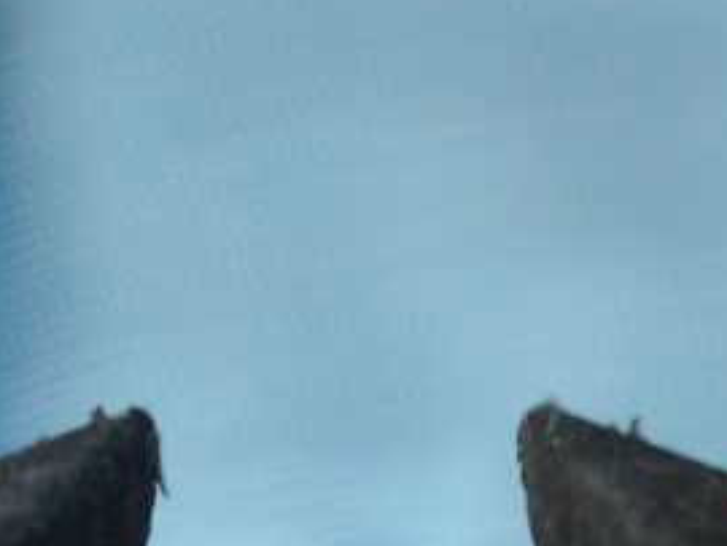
[INFO] point (416, 520) distance to camera: 23.2 centimeters
[INFO] depth reading for point (351, 168): 23.3 centimeters
[INFO] dist point (416, 520) to point (203, 1): 7.5 centimeters
[INFO] point (424, 36) depth estimate: 23.3 centimeters
[INFO] point (203, 1) depth: 23.6 centimeters
[INFO] point (682, 154) observed depth: 22.9 centimeters
